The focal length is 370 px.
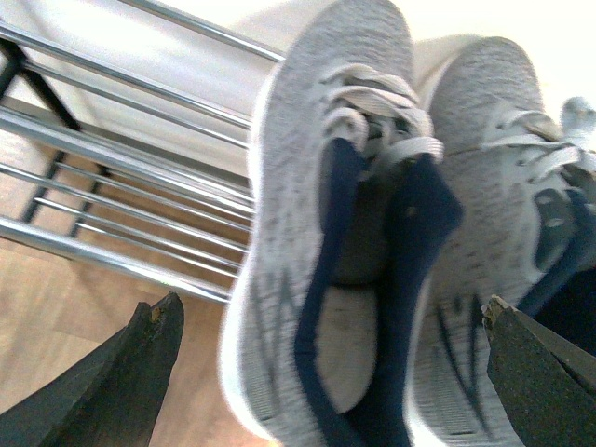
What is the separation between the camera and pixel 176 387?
0.679m

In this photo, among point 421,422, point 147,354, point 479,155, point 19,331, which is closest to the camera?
point 147,354

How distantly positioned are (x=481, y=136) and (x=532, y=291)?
0.096 m

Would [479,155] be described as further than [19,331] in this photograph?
No

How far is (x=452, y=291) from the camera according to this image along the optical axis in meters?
0.164

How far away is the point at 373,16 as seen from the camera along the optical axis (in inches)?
8.41

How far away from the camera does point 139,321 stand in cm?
8.3

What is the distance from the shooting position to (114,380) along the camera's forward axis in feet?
0.225

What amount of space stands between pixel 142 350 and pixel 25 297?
756mm

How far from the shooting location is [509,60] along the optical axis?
23.2 cm

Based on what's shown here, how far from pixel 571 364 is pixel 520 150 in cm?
14.0

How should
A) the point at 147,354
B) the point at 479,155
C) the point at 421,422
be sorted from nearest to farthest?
the point at 147,354, the point at 421,422, the point at 479,155

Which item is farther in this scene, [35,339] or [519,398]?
[35,339]

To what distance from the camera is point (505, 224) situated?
16.4 cm

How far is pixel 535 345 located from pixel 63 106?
1.993ft

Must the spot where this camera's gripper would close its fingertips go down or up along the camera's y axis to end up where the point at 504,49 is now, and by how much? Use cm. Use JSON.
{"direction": "up", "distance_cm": 13.5}

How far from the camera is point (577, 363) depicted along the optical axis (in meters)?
0.073

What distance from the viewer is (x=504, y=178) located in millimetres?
177

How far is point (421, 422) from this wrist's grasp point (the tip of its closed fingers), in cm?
8.9

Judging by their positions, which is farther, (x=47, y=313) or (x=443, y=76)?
(x=47, y=313)

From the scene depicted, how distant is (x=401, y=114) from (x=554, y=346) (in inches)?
4.46

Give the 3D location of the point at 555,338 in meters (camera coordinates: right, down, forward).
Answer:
(0.057, 0.024, 0.081)

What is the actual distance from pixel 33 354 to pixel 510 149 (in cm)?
77.8

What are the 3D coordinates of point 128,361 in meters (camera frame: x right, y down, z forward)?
(-0.033, 0.026, 0.073)

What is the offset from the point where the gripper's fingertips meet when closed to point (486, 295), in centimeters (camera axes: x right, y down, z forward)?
(7.0, 0.7, 5.3)

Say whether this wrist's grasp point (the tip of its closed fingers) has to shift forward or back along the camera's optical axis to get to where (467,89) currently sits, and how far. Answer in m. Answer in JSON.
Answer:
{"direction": "forward", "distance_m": 0.121}

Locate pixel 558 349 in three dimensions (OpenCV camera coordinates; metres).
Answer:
(0.055, 0.025, 0.077)
